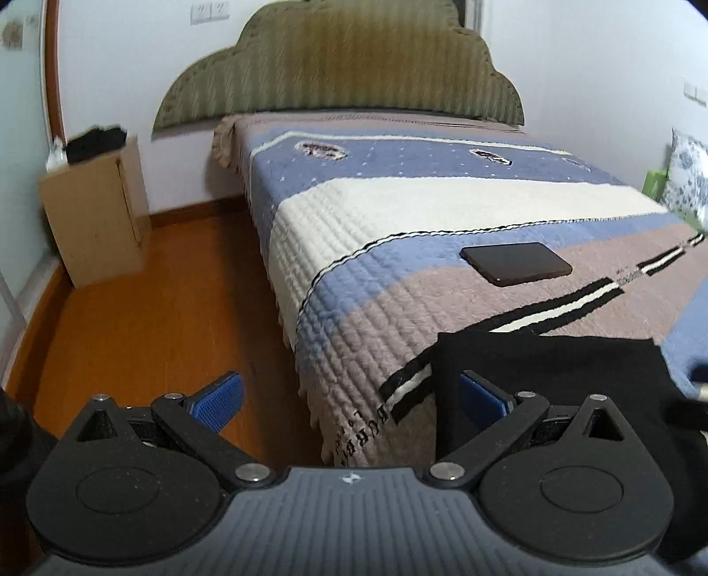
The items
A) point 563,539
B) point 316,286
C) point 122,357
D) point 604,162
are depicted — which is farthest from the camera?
point 604,162

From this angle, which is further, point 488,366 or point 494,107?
point 494,107

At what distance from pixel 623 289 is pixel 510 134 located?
129.7cm

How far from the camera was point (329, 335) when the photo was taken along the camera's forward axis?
34.6cm

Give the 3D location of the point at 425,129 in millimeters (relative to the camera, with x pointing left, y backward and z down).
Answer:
(-280, -1131, -627)

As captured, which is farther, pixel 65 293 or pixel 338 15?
pixel 338 15

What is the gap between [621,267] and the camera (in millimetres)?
420

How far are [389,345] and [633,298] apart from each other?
379 mm

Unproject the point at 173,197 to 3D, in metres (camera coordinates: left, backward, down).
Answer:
(0.876, -1.419, -0.480)

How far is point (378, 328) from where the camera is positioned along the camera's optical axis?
0.31 m

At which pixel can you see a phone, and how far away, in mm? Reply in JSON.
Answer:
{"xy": [516, 264], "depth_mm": 377}

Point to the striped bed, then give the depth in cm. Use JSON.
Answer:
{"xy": [398, 208], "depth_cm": 48.4}

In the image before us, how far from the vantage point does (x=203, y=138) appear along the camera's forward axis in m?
1.31

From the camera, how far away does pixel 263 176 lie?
677 millimetres

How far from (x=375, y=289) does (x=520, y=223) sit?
1.056 feet

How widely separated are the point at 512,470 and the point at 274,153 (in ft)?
2.70

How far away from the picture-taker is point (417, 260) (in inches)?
14.34

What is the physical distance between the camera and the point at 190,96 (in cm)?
114.2

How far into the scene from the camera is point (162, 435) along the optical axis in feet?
0.26
